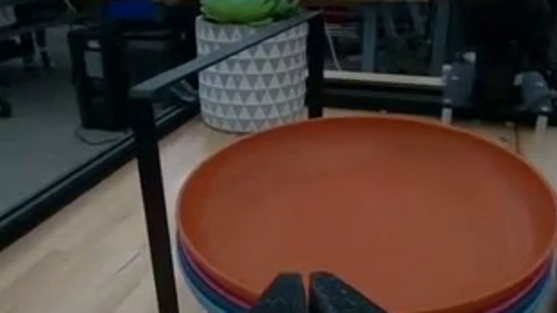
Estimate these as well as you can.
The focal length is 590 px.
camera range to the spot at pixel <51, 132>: 299 cm.
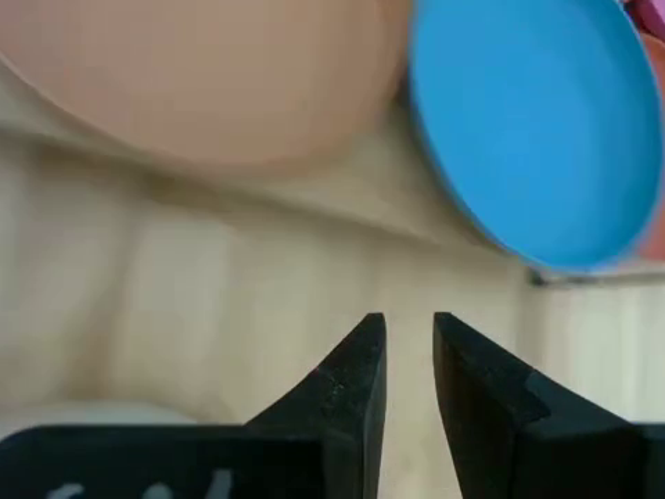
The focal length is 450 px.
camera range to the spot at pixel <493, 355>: 8 cm.
